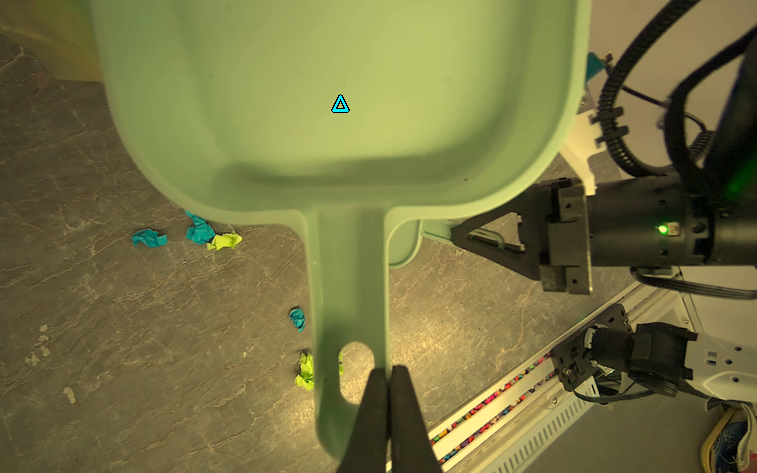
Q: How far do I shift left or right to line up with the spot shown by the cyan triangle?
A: Left 0.6 inches
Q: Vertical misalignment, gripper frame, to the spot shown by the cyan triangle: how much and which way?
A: Up 3.3 inches
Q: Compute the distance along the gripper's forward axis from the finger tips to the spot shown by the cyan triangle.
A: 1.9 inches
